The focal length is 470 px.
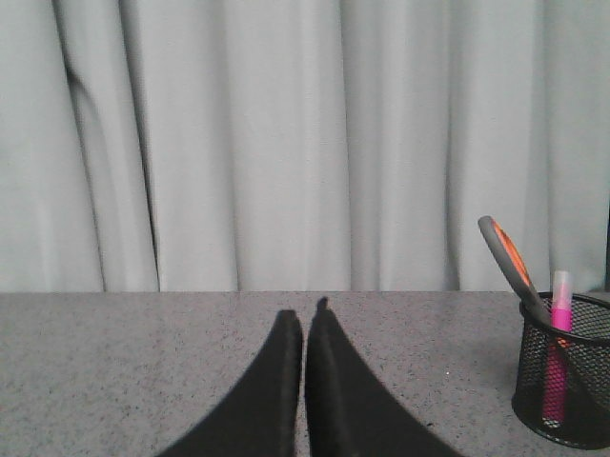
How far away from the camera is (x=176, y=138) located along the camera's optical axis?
577 millimetres

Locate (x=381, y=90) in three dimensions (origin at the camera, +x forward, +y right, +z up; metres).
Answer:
(0.604, 0.098, 0.152)

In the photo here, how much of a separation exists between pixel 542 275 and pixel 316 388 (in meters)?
0.670

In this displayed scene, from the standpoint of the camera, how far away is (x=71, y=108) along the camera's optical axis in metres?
0.576

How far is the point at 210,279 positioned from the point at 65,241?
18.9 cm

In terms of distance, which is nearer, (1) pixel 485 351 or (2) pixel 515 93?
(1) pixel 485 351

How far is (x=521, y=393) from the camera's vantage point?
404 mm

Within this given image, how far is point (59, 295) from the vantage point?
0.626m

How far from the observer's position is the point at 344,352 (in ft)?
0.295

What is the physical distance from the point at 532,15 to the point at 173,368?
0.573m

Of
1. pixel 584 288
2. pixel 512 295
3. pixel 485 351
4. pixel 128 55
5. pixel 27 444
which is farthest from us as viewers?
pixel 584 288

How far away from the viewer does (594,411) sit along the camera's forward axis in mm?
364

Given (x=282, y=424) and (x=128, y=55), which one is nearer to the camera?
(x=282, y=424)

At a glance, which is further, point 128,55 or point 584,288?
point 584,288

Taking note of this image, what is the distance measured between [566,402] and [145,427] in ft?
1.104

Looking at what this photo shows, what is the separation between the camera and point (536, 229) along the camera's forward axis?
645mm

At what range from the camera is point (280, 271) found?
0.659 m

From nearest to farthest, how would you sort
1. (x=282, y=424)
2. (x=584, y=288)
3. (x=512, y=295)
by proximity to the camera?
(x=282, y=424) < (x=512, y=295) < (x=584, y=288)

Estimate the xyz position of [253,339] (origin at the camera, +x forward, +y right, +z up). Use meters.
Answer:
(0.524, -0.058, -0.145)

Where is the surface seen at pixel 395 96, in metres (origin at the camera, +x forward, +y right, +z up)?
(0.592, 0.112, 0.142)

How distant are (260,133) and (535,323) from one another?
390 millimetres

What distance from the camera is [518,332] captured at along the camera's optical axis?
0.552 metres

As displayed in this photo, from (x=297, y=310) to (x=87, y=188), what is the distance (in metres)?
0.310
